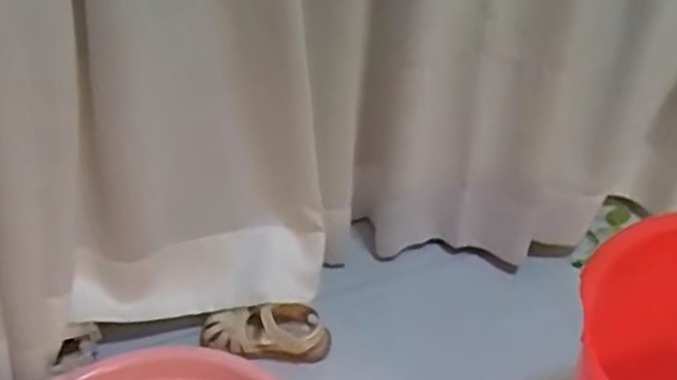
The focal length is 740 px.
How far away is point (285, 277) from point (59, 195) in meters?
0.281

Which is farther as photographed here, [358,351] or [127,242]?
[358,351]

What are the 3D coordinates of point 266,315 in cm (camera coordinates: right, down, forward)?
(-8.7, 15.2, 89.6)

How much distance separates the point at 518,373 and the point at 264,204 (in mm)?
432

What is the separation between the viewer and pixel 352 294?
1013 millimetres

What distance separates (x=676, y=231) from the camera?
659 millimetres

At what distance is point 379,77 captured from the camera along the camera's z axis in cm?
102.7

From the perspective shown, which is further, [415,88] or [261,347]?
[415,88]

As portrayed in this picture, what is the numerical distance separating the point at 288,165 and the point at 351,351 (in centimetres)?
29.5

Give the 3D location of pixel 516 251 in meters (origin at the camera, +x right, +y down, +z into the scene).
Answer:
(0.253, 0.087, 1.057)

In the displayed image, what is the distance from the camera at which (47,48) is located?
1.655 feet

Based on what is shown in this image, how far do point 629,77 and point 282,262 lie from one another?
50.5 centimetres

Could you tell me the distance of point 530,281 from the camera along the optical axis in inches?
40.70

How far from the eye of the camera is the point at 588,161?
1.009 meters

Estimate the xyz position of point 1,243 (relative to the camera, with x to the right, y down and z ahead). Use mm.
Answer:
(-391, 62, 861)

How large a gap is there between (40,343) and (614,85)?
75.2 centimetres

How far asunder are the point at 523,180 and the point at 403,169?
0.551ft

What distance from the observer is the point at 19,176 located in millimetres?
742

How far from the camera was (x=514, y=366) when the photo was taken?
41.21 inches

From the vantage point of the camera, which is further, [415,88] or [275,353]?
[415,88]

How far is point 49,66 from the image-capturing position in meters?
0.540
